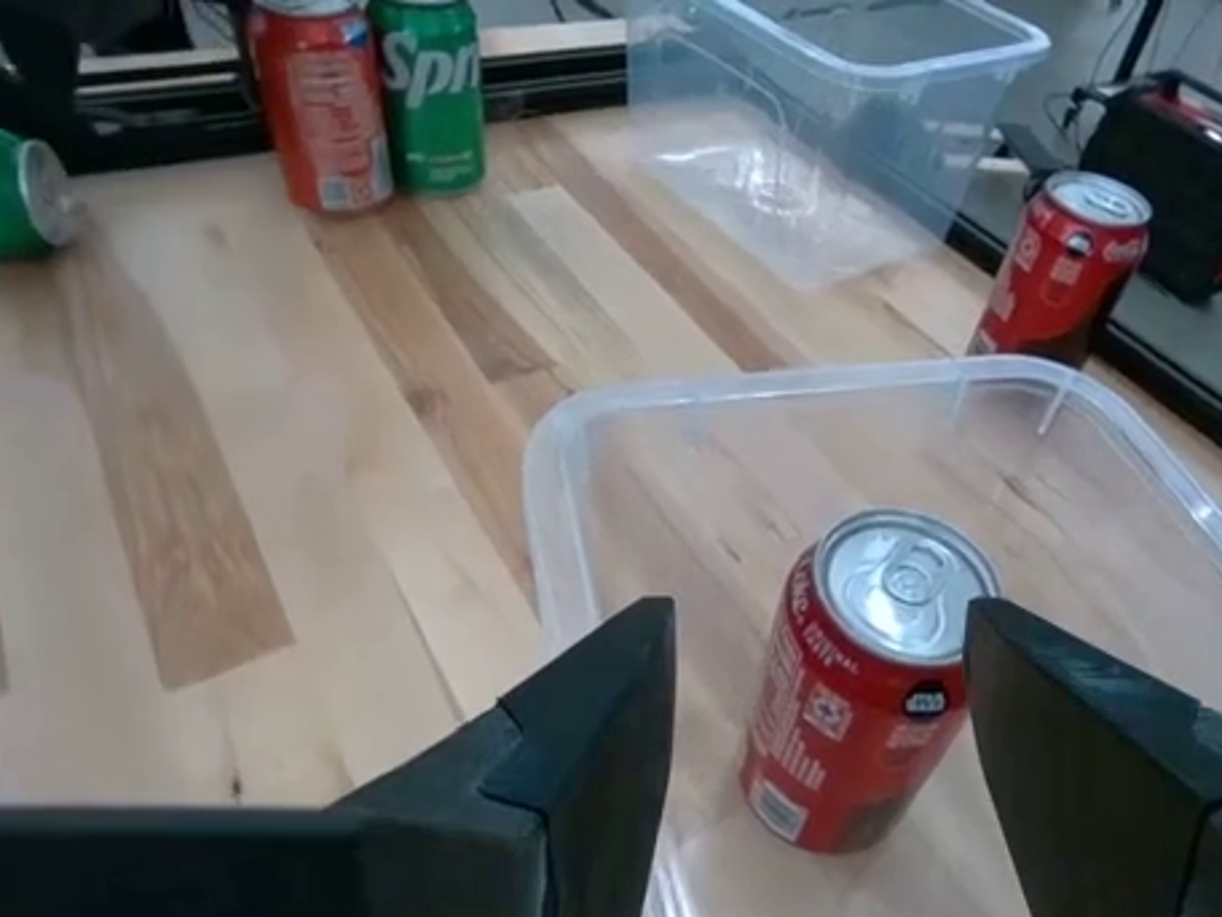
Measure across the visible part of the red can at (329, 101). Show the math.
Physical size ≈ 6.4 cm
Edge pixels: (267, 113), (377, 93)
Apparent size = √((377 − 267)² + (113 − 93)²) = 112 px
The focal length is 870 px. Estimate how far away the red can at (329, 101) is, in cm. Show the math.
Distance = focal length × physical size / apparent size = 870 × 6.4 / 112 = 49.7 cm
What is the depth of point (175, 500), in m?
0.38
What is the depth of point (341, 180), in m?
0.53
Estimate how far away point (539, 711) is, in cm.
7.3
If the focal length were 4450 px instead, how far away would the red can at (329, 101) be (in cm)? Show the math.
Distance = focal length × physical size / apparent size = 4450 × 6.4 / 112 = 254.3 cm
